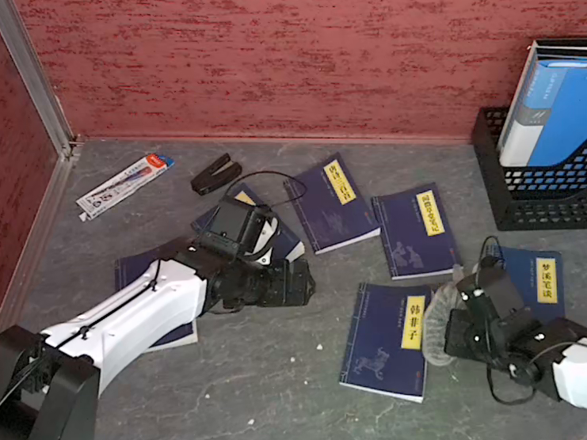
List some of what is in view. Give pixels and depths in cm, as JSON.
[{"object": "white red pen package", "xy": [146, 168], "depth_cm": 116.7}, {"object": "dark folders behind blue", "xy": [548, 47], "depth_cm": 95.4}, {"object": "blue folder", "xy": [556, 106], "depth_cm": 95.8}, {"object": "black mesh file holder", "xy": [581, 178], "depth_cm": 109.9}, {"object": "blue book Tang poems", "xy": [335, 215], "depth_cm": 109.9}, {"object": "black stapler", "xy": [226, 168], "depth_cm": 115.9}]
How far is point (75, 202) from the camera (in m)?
1.109
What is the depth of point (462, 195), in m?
1.149
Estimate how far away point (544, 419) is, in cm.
87.4
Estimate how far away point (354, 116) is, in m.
1.214
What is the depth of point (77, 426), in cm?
45.3
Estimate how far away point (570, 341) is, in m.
0.616
